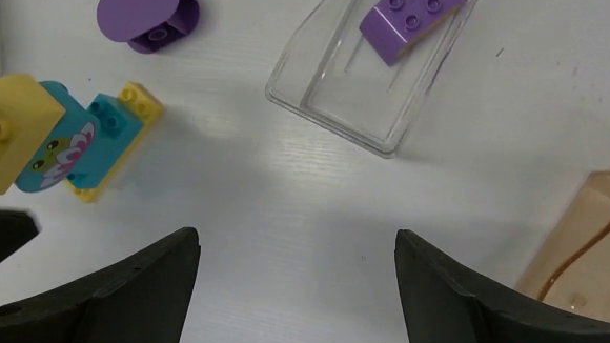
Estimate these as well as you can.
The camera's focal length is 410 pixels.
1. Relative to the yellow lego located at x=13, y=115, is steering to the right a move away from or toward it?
away from
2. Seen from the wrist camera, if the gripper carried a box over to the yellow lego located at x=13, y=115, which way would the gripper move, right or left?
left
